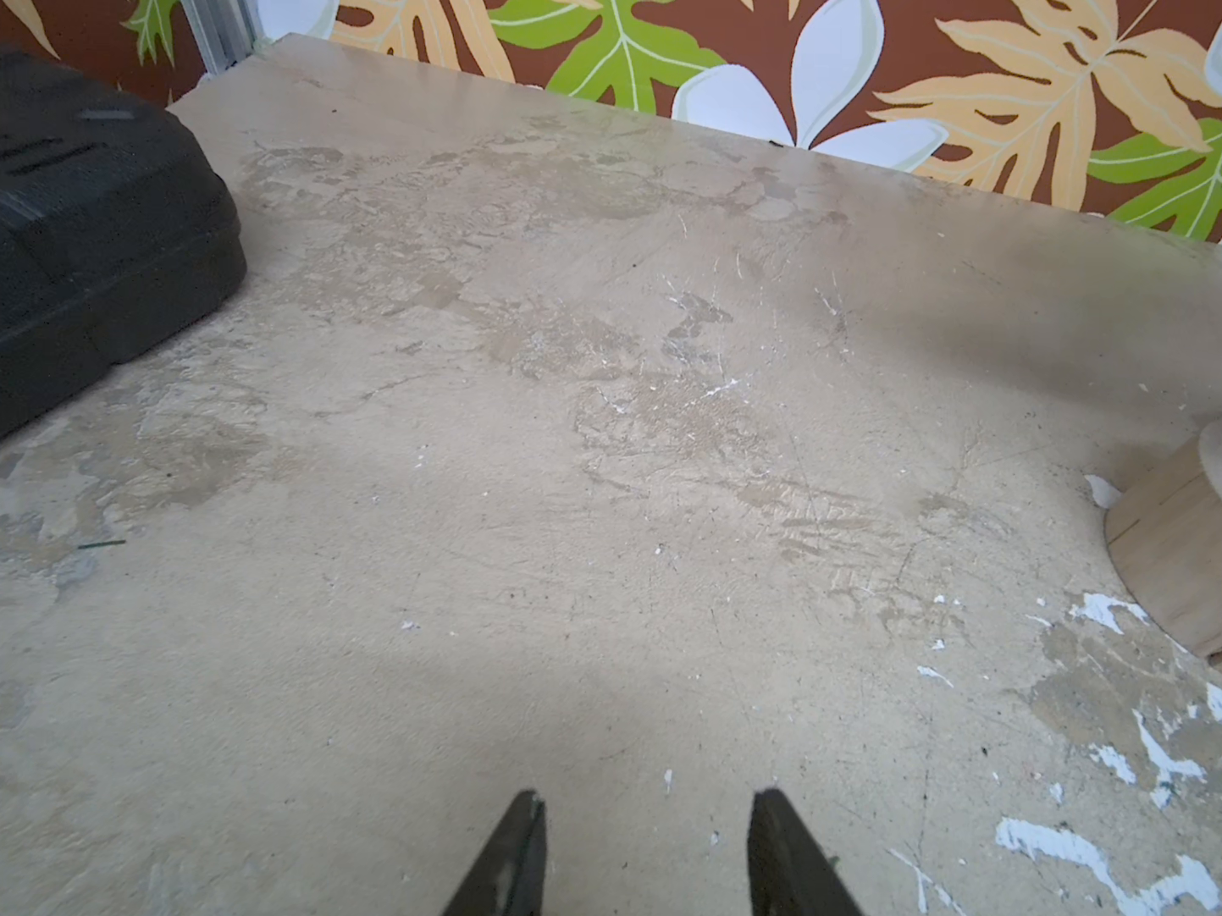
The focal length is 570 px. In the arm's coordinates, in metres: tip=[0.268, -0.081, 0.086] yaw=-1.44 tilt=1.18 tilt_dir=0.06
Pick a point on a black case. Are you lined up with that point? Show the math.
Black case: at (39, 223)
Going straight down, the gripper lands at: (601, 898)
Gap right in the image ≈ -0.201 m
Gap up in the image ≈ 0.163 m
Image right, in the arm's axes = (cos(yaw), sin(yaw)) = (cos(-1.44), sin(-1.44)) = (0.130, -0.991)
Image up, in the arm's axes = (-sin(yaw), cos(yaw)) = (0.991, 0.130)
Move = gap right * image right + gap up * image up = -0.201 * (0.130, -0.991) + 0.163 * (0.991, 0.130) = (0.135, 0.220) m
Goal = tip + move = (0.268, -0.081) + (0.135, 0.220) = (0.403, 0.139) m
Distance to move = sqrt(0.135^2 + 0.220^2) = 0.258 m
Lined up (within 0.02 m)? 0.258 >= 0.02, so no
